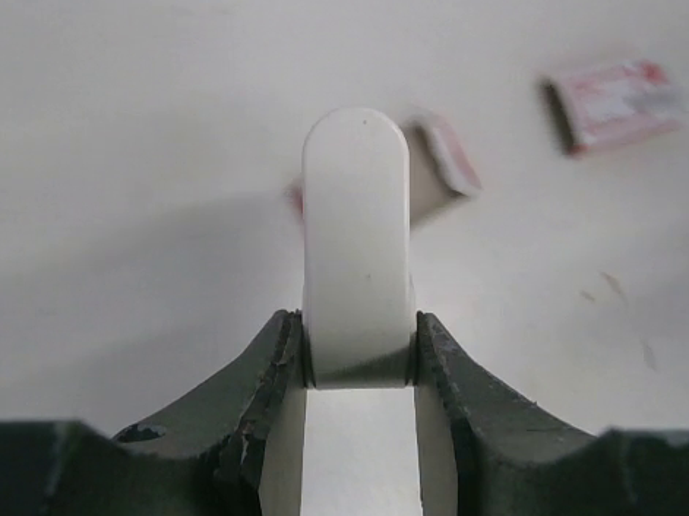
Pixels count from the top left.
**Question:** The spot at pixel (6, 312) closer than 39 centimetres to the lens? Format: JSON
**Answer:** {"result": true}

**Question:** i need the depth for the spot at pixel (29, 177)
Measure in centimetres. Format: JSON
**Answer:** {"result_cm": 21.6}

**Question:** Which is further off, the spot at pixel (376, 383) or the spot at pixel (448, 27)? Format: JSON
**Answer:** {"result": "spot at pixel (448, 27)"}

